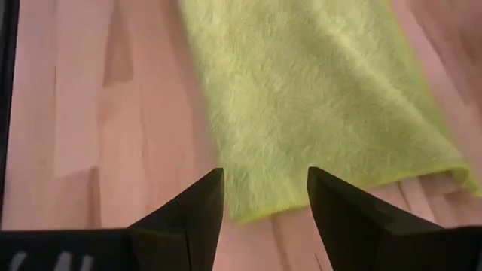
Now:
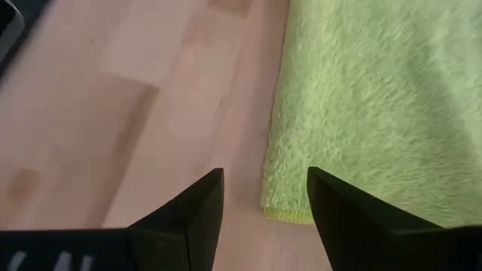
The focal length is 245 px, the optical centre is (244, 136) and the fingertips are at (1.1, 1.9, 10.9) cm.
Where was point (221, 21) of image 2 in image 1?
[118, 91]
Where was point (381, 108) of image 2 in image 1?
[295, 91]
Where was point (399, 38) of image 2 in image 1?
[286, 24]
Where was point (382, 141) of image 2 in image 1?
[306, 117]
